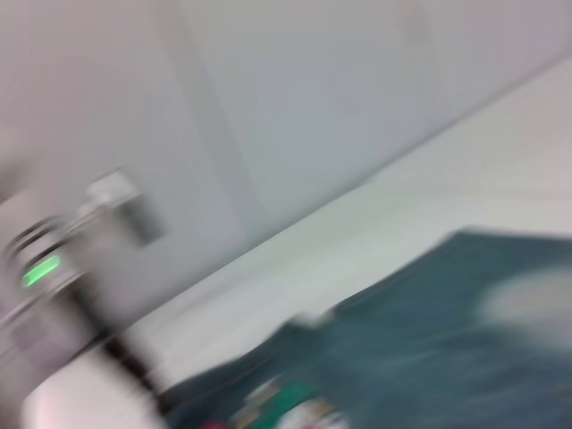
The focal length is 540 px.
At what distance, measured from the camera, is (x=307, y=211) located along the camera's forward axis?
3.054ft

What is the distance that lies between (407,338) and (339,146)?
51.6cm

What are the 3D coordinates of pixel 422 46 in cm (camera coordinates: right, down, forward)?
(22.5, -29.4, 94.2)

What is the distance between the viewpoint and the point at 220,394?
0.519 m

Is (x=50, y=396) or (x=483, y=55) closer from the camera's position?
(x=50, y=396)

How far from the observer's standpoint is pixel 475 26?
3.186ft

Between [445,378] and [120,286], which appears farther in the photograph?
[120,286]

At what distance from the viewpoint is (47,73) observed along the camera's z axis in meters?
0.738

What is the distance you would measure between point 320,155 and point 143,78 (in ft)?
1.018

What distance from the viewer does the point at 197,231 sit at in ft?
2.838

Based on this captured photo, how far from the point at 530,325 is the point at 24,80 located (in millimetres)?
677

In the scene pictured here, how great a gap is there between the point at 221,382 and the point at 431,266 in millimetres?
244

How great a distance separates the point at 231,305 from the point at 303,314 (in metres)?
0.159

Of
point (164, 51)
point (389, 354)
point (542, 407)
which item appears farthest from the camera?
point (164, 51)

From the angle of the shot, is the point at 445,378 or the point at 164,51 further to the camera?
the point at 164,51

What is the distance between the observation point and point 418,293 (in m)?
0.525

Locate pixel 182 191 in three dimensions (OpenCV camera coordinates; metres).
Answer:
(-0.170, -0.038, 0.842)

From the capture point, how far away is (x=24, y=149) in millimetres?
747

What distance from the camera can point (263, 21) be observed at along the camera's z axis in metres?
0.830

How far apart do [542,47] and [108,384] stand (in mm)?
952

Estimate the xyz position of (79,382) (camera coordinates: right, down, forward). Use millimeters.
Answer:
(-285, 223, 732)

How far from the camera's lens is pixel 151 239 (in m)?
0.839

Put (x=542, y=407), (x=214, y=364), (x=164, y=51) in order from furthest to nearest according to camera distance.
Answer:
(x=164, y=51), (x=214, y=364), (x=542, y=407)
